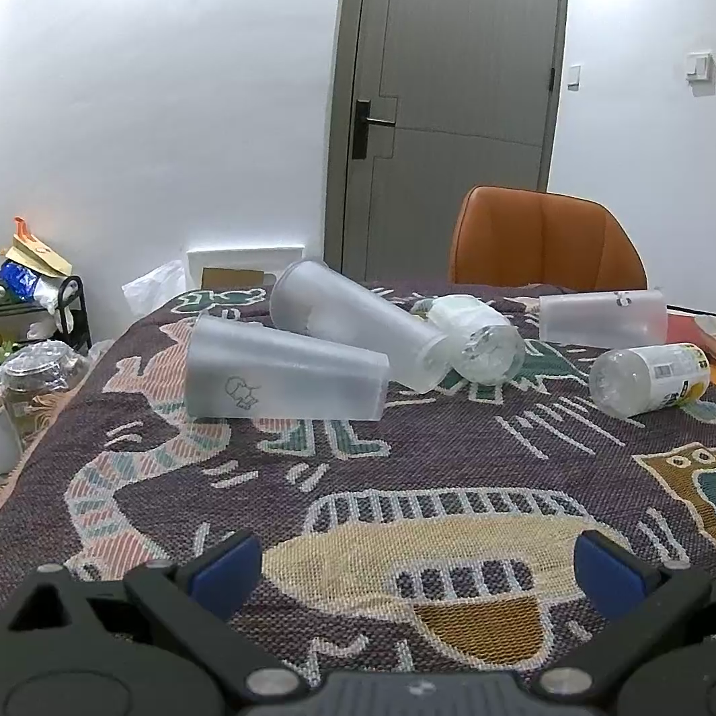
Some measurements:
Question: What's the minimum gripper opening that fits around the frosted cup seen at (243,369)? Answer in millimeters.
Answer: 64

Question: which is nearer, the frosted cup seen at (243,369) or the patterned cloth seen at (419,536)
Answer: patterned cloth

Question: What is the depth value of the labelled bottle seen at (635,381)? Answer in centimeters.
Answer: 40.3

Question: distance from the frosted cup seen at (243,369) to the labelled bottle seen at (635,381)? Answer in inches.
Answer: 12.5

